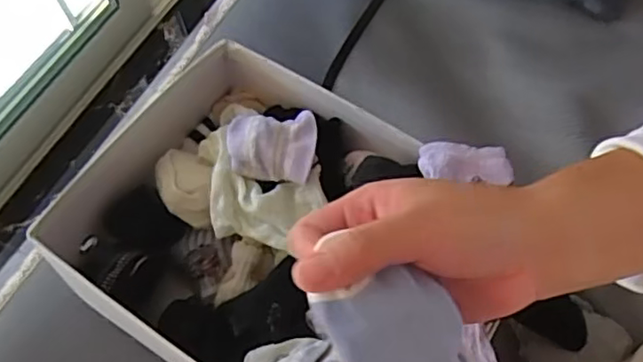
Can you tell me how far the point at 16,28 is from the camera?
105.8cm

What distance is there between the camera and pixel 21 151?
1.071 m

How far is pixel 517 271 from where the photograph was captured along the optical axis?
274mm

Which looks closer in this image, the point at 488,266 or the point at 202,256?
the point at 488,266

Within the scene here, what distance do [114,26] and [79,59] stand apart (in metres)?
0.090

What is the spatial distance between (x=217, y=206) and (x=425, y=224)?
0.770 feet

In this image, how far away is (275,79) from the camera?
0.499 m

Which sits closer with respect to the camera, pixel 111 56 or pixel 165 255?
pixel 165 255

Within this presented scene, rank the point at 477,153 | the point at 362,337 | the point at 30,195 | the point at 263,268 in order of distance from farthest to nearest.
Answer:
1. the point at 30,195
2. the point at 263,268
3. the point at 477,153
4. the point at 362,337

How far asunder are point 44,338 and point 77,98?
73.5 centimetres

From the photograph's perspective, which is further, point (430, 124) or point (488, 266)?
point (430, 124)

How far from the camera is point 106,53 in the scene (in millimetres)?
1188

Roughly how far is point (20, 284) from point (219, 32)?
0.321 metres

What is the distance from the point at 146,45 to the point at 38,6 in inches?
8.69

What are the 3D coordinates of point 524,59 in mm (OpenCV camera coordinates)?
(206, -124, 633)

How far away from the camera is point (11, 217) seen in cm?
102.6

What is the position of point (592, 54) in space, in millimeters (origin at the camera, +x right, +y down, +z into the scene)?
(271, -127, 625)

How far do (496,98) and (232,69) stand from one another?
269 millimetres

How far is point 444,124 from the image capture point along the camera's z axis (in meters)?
0.602

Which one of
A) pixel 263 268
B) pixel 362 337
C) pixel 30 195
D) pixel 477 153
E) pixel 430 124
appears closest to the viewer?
pixel 362 337

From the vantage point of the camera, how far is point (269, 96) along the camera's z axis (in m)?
0.518

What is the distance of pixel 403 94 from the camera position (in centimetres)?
61.8

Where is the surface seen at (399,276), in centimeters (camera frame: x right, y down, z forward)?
(3.2, 4.0, 25.9)
